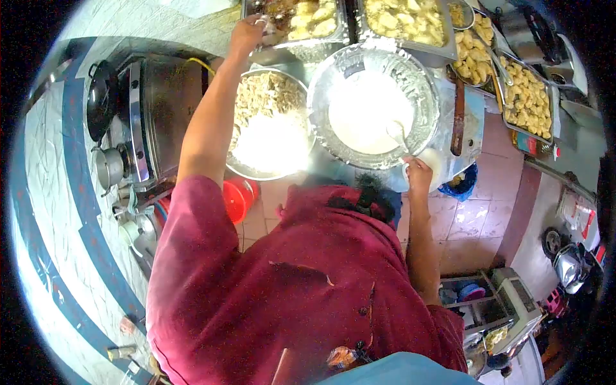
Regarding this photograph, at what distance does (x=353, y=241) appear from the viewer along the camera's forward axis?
12.15 inches

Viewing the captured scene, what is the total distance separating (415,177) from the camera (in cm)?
42.6

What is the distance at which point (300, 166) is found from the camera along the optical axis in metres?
0.695

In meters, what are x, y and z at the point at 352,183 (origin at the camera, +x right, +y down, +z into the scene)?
(0.139, -0.066, 0.677)

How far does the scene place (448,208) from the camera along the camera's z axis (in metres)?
1.319

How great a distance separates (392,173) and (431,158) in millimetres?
158

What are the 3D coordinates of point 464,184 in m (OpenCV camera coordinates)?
(1.025, -0.122, 1.037)

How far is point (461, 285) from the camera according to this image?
144.5cm

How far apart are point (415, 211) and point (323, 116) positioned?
1.198 feet

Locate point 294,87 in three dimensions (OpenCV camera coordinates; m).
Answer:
(-0.059, -0.371, 0.558)

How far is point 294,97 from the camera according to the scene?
0.563m

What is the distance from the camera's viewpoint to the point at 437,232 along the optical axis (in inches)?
53.28

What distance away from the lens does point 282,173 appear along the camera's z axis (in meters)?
0.724

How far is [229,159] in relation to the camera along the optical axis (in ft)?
2.236
